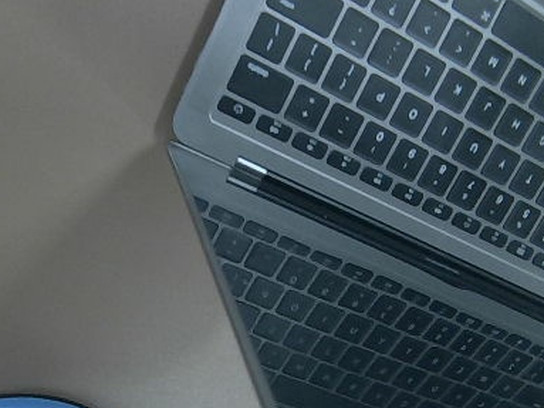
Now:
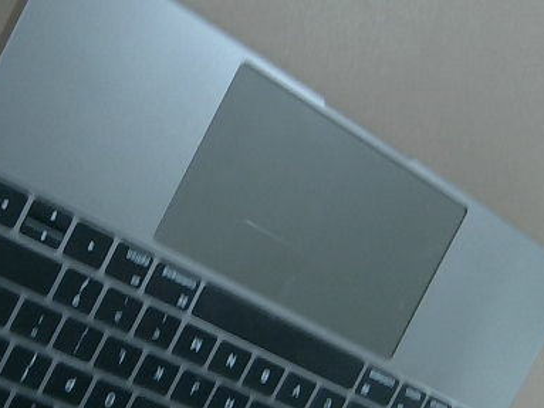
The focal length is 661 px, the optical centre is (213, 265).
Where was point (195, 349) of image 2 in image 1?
[492, 65]
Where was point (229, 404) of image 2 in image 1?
[515, 125]
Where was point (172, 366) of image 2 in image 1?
[470, 82]
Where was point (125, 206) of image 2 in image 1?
out of view
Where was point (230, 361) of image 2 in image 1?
[521, 81]
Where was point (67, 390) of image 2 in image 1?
[377, 102]
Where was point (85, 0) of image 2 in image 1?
out of view
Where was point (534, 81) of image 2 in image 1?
out of view
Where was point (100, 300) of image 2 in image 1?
[413, 11]
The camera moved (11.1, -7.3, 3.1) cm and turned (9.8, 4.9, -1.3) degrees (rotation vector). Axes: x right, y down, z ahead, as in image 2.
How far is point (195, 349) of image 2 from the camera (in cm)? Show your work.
Same point in image 1: (492, 65)
Lens distortion: small
Corrected for the turn = (492, 65) rotated by (-9.8, -4.9, 1.3) degrees = (422, 193)
Parallax in x = 422 - 195 = 227 px
Pixels from centre = 422 - 213 = 209 px
Depth = (focal length · move right - pixels from centre · move ahead) / parallax = (661 · 11.1 - 209 · 3.1) / 227 = (7337.1 - 647.9) / 227 = 6689.2 / 227 = 29.5 cm
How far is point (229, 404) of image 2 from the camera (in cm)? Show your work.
Same point in image 1: (515, 125)
Lens distortion: small
Corrected for the turn = (515, 125) rotated by (-9.8, -4.9, 1.3) degrees = (445, 249)
Parallax in x = 445 - 229 = 216 px
Pixels from centre = 445 - 213 = 232 px
Depth = (focal length · move right - pixels from centre · move ahead) / parallax = (661 · 11.1 - 232 · 3.1) / 216 = (7337.1 - 719.2) / 216 = 6617.9 / 216 = 30.6 cm
